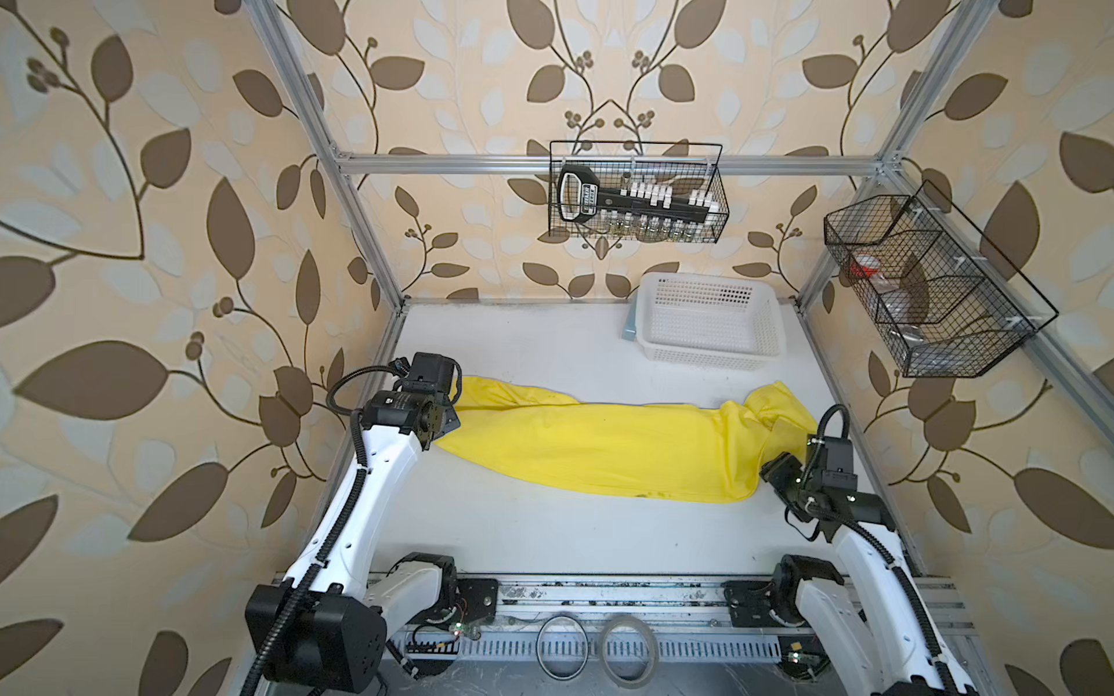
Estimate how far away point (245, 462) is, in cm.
70.6
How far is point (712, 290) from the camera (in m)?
1.16
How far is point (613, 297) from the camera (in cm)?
125.8
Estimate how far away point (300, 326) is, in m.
0.86
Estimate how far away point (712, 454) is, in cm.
92.4
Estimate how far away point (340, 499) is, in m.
0.45
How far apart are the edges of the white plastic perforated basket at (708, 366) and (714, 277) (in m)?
0.27
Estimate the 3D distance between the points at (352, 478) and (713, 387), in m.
0.83
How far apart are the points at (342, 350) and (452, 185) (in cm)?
46.8
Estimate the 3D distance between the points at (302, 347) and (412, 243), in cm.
39.0
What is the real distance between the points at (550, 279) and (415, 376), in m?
0.67
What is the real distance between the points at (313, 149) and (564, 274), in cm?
63.5
